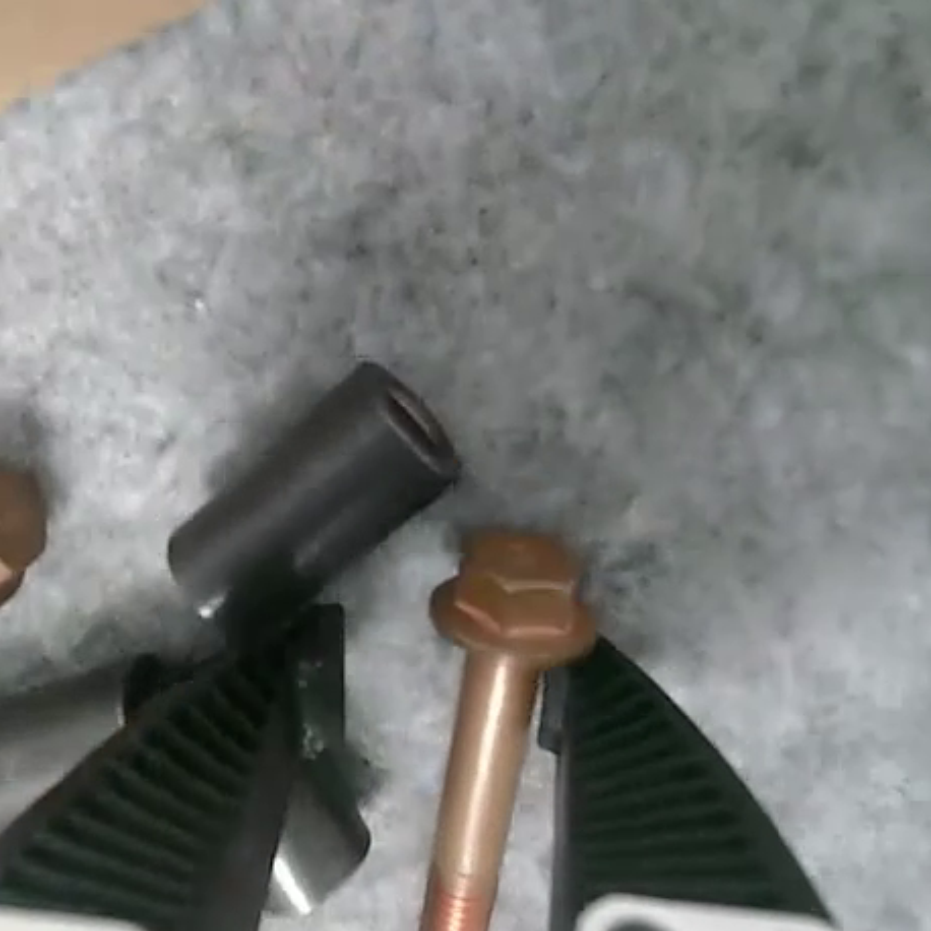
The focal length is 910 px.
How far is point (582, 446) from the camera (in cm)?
11.7
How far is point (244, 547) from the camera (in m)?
0.109
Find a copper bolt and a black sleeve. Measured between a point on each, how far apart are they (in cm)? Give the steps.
Copper bolt: at (488, 734), depth ≈ 11.6 cm
Black sleeve: at (318, 490), depth ≈ 10.6 cm
Offset in the image plane ≈ 3.7 cm
Depth offset = 11.6 − 10.6 = 1.0 cm
Straight-line distance = √(offset in the image plane² + depth offset²) = √(3.7² + 1.0²) = 3.8 cm
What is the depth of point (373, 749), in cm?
13.2
